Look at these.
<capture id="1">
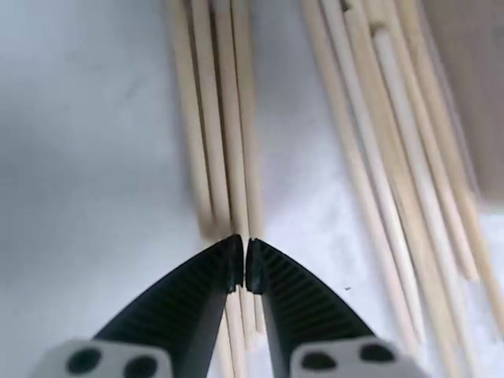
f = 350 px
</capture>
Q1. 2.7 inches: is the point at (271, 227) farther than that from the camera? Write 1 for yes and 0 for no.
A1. 1

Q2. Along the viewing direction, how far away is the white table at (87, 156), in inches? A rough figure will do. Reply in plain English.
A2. 5 inches, roughly.

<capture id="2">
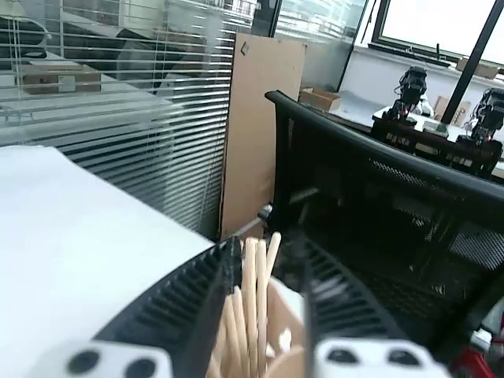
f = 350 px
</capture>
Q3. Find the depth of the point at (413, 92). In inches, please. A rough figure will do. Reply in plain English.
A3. Depth: 41 inches.

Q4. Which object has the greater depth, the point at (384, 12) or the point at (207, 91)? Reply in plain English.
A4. The point at (384, 12).

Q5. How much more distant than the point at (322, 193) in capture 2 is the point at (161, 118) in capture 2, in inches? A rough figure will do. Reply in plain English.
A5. That's about 14 inches.

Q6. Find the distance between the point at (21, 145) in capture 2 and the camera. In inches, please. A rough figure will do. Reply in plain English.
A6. Estimated at 27 inches.

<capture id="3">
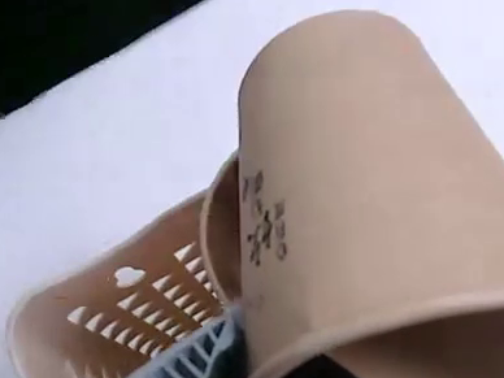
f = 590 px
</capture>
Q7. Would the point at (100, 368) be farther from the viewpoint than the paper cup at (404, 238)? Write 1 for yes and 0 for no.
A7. 1

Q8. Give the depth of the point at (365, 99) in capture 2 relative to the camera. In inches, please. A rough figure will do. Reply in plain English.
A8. Around 78 inches.

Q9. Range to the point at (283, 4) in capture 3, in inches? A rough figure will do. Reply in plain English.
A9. About 18 inches from the camera.

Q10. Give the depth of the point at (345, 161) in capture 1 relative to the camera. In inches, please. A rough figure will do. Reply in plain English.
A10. Somewhere near 5 inches.

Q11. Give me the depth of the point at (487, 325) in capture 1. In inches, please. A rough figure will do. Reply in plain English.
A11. Looks like 6 inches.

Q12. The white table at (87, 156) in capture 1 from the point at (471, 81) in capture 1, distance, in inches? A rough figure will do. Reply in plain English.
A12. Estimated: 6 inches.

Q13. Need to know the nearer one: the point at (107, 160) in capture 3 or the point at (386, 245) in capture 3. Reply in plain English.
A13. The point at (386, 245) in capture 3 sits closer.

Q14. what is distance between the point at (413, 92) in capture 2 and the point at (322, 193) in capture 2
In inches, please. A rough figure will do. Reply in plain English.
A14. Somewhere around 23 inches.

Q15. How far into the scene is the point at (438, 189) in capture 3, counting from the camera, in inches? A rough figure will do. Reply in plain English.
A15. It's roughly 4 inches from the lens.

